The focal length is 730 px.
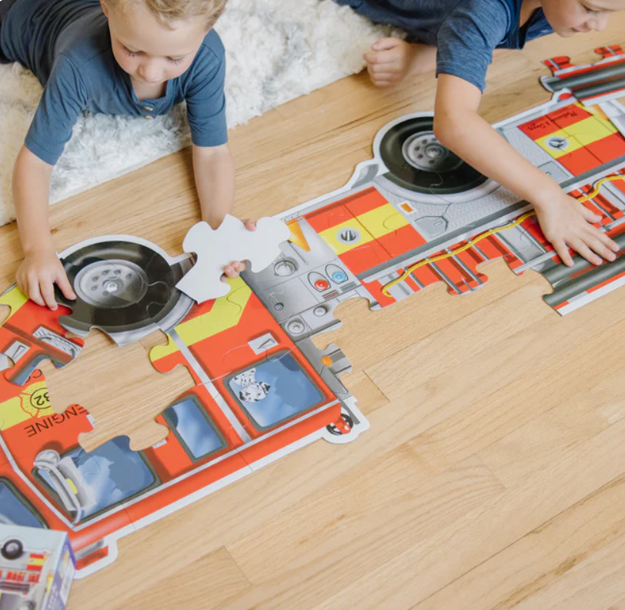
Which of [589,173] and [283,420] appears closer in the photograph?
[283,420]

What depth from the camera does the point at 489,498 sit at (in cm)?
93

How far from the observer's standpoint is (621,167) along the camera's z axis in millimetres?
1283

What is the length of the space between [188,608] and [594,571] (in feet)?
1.61

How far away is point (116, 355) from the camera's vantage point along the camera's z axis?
102 centimetres

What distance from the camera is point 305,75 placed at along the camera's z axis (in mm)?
1359

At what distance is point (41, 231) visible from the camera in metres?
1.07

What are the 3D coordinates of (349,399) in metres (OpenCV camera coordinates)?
(0.05, 0.13, 1.00)

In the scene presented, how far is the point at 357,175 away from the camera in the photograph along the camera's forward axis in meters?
1.24

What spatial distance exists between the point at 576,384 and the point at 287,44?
81 cm

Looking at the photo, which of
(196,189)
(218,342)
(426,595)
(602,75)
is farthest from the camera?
(602,75)

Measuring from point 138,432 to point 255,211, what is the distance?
0.42 metres

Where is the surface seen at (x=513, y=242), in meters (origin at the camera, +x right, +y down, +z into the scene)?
(0.32, -0.10, 1.18)

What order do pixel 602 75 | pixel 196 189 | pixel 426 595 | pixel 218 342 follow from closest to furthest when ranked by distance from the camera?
pixel 426 595
pixel 218 342
pixel 196 189
pixel 602 75

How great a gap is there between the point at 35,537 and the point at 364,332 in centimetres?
51

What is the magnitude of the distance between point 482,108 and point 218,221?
1.87ft

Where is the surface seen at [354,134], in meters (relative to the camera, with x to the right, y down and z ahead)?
(0.07, -0.31, 1.31)

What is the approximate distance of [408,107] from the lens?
1354 mm

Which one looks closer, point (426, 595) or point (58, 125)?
point (426, 595)

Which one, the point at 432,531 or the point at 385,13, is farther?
the point at 385,13

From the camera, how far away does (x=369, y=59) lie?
1.36 meters

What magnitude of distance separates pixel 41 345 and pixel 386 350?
480mm

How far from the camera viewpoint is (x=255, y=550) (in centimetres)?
88
